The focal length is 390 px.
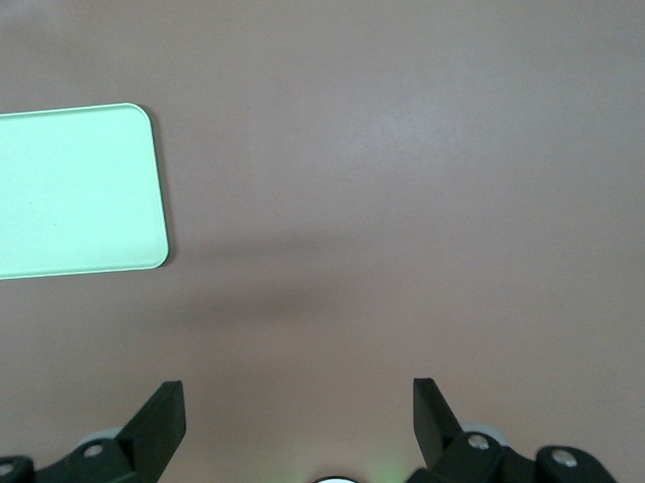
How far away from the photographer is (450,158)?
60.5 cm

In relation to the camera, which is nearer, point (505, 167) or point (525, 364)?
point (505, 167)

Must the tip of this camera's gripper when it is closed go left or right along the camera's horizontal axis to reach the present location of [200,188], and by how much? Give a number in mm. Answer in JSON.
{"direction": "left", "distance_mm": 191}

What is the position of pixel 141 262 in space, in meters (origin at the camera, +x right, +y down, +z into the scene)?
(-0.307, 0.032, 0.651)

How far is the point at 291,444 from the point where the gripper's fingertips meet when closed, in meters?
0.621

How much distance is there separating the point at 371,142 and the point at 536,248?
315mm

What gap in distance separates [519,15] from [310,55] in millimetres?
311

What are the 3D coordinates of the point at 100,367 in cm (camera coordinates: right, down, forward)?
(-40.3, 22.4, 69.3)

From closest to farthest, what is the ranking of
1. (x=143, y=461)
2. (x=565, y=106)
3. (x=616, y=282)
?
(x=143, y=461), (x=565, y=106), (x=616, y=282)

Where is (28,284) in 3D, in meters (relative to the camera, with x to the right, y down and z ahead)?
(-0.515, 0.072, 0.671)

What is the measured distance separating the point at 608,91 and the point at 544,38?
125 mm

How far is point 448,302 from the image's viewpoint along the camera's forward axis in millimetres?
644

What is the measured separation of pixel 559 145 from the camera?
23.41 inches

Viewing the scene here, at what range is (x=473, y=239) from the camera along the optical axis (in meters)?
0.625

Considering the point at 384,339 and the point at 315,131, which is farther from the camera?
the point at 384,339

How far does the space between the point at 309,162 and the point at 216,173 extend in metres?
0.152

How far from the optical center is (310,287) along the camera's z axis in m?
0.650

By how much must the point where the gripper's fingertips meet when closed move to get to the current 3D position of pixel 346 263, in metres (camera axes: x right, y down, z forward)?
(0.045, -0.027, 0.477)

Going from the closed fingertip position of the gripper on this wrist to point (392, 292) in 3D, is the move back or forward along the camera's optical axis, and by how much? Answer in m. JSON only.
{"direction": "forward", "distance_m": 0.482}

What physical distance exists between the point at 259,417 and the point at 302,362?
0.437 ft

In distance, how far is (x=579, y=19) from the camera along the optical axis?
56.4 cm

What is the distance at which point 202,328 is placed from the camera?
0.671 metres

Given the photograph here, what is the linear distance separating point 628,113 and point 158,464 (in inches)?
28.99

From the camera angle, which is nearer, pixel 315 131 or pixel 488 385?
pixel 315 131

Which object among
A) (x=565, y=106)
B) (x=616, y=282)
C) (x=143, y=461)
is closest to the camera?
(x=143, y=461)

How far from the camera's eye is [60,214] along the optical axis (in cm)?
64.1

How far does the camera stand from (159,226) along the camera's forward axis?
640mm
